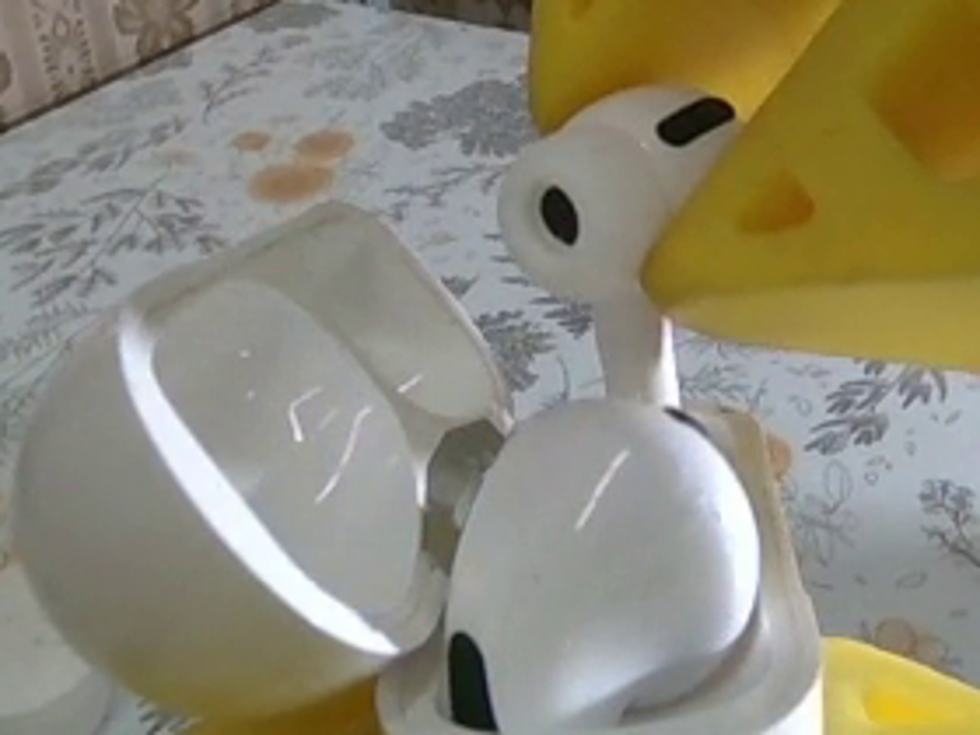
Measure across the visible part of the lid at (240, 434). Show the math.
Physical size ≈ 2.2 cm
Edges: (154, 280), (374, 674)
Size in pixels = √((374 - 154)² + (674 - 280)²) = 451 px
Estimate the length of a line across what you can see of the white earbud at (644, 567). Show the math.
Physical size ≈ 1.5 cm
Edges: (453, 567), (757, 567)
Size in pixels = 757 - 453 = 304 px
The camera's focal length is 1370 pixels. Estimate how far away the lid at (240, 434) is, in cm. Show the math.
Distance from the camera = focal length × physical size / size in pixels = 1370 × 2.2 / 451 = 6.7 cm
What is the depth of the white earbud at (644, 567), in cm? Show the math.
Distance from the camera = focal length × physical size / size in pixels = 1370 × 1.5 / 304 = 6.8 cm
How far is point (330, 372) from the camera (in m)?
0.08
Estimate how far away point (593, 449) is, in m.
0.07
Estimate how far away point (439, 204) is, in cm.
61.7
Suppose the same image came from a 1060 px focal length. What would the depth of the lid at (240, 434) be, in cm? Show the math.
Distance from the camera = focal length × physical size / size in pixels = 1060 × 2.2 / 451 = 5.2 cm
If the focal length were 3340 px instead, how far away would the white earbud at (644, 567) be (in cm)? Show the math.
Distance from the camera = focal length × physical size / size in pixels = 3340 × 1.5 / 304 = 16.5 cm
